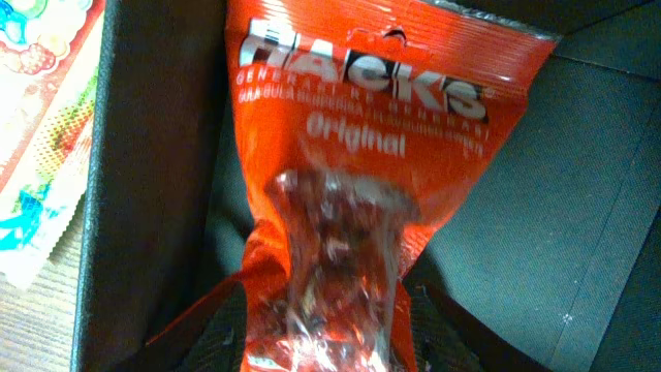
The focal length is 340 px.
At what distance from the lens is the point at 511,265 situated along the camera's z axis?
0.505ft

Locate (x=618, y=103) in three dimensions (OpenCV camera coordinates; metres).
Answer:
(0.122, -0.034, 0.139)

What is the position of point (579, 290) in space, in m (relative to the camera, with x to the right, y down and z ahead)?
(0.119, 0.050, 0.156)

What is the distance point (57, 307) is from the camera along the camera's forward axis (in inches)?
6.43

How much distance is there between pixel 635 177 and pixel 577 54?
0.060 metres

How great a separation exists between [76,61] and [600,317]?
24.7 centimetres

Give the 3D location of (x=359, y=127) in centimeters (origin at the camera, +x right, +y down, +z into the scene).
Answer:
(1.0, -1.8, 10.6)

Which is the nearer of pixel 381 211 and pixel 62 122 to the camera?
pixel 381 211

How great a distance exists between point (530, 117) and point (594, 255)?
72 mm

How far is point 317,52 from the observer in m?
0.113

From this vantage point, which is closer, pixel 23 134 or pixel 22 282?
pixel 23 134

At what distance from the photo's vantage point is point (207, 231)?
0.152 metres

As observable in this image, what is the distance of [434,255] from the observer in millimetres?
154

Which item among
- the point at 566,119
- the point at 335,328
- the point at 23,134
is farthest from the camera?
the point at 566,119

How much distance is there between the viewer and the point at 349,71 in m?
0.111

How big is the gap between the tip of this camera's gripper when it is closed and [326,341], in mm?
15

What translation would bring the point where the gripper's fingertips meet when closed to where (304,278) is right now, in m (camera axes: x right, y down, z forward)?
(-0.007, -0.006, 0.009)

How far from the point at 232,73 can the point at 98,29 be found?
51mm

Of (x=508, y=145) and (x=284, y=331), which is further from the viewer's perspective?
(x=508, y=145)

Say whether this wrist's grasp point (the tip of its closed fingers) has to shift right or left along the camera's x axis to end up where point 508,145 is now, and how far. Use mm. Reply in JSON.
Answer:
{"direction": "right", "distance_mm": 78}

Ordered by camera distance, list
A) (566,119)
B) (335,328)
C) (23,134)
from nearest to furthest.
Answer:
1. (335,328)
2. (23,134)
3. (566,119)

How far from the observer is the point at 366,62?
0.113m

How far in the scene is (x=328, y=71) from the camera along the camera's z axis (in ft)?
0.361

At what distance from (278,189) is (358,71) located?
0.047 metres

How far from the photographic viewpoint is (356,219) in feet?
0.329

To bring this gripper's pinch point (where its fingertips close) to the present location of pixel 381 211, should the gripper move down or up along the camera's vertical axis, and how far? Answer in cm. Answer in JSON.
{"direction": "up", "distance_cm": 2.7}
